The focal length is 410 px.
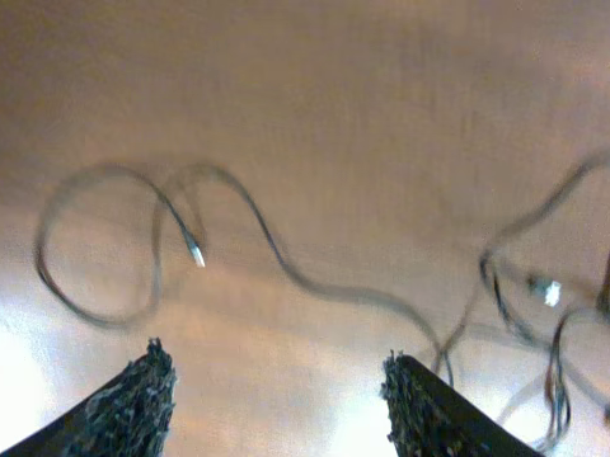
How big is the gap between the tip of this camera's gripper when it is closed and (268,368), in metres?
0.334

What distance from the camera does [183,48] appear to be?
1.219ft

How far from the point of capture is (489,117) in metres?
0.411

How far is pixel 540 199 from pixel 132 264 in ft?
1.344

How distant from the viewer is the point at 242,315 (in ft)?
1.318

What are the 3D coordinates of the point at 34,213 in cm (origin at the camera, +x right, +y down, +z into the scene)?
(-25.0, -1.3, 36.9)

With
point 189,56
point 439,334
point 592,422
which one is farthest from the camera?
point 592,422

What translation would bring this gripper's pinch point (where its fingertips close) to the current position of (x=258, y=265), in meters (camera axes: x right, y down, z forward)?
(-0.041, 0.002, 0.304)

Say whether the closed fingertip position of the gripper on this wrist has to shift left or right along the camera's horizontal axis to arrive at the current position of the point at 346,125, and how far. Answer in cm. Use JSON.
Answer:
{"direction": "right", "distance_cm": 4.3}

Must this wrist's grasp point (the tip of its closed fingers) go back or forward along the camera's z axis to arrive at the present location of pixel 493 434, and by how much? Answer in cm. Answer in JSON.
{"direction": "back", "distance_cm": 3.3}

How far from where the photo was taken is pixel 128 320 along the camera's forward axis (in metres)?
0.389

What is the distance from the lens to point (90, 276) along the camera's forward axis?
381 mm

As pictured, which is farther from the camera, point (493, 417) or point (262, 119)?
point (493, 417)

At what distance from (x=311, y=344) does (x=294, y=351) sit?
0.019 metres

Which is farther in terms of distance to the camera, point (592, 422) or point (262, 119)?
point (592, 422)

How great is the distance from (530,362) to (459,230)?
0.165 metres

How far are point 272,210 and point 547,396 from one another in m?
0.357

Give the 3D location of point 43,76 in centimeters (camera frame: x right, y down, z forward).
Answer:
(-23.5, -13.7, 35.9)

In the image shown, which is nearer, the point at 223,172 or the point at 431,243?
the point at 223,172

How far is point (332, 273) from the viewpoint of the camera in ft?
1.339

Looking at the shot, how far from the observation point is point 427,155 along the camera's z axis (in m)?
0.408

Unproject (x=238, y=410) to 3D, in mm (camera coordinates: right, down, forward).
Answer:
(-67, 183, 411)

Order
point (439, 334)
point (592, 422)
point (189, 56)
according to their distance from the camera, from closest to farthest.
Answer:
point (189, 56) < point (439, 334) < point (592, 422)

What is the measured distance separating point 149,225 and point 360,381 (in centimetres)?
26.1

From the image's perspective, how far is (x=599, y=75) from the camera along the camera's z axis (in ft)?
1.380

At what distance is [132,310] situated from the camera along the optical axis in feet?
1.275

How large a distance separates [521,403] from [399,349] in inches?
5.95
